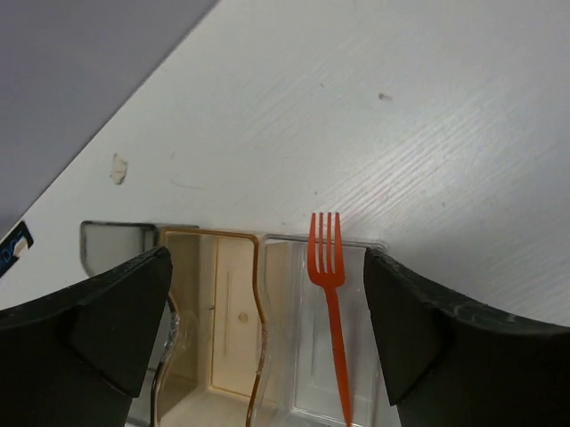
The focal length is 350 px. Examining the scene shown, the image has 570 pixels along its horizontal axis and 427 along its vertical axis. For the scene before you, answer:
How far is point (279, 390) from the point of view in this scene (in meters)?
0.283

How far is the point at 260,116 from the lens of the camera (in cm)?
29.9

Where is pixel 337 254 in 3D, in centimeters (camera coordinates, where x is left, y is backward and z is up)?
(-3.6, -21.2, -2.3)

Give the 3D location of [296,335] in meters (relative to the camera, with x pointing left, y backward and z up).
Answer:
(-0.015, -0.287, -0.098)

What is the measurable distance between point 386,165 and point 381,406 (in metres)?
0.184

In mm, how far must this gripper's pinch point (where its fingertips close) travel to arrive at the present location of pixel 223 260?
173

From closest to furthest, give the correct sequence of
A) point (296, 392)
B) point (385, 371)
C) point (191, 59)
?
1. point (385, 371)
2. point (296, 392)
3. point (191, 59)

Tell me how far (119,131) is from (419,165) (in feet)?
0.949

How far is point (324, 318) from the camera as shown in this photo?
0.918ft

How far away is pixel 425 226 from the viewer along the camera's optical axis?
0.253 m

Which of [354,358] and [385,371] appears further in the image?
[354,358]

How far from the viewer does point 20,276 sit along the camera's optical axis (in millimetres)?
418

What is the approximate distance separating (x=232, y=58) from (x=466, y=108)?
19.6 cm

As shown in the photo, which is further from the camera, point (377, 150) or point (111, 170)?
point (111, 170)

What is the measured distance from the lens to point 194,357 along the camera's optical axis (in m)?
0.309

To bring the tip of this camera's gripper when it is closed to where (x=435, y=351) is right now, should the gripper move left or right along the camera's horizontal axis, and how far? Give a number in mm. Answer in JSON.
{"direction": "right", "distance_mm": 42}

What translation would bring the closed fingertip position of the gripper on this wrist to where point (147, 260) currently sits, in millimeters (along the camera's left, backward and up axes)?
(41, 25, 1)

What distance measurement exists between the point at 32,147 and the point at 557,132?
43.7cm

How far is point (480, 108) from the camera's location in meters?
0.239

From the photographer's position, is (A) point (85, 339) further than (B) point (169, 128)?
No

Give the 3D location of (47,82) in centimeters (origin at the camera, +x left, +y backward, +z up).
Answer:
(19.4, -29.2, 11.4)

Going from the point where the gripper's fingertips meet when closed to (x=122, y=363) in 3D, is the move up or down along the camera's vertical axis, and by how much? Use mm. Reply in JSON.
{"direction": "down", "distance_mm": 27}

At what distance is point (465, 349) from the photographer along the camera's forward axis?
6.7cm

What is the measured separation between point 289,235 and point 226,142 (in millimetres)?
101

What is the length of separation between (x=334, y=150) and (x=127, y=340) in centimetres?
21.2

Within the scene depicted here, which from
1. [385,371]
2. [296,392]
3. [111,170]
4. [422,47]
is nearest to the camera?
[385,371]

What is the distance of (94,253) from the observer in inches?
11.78
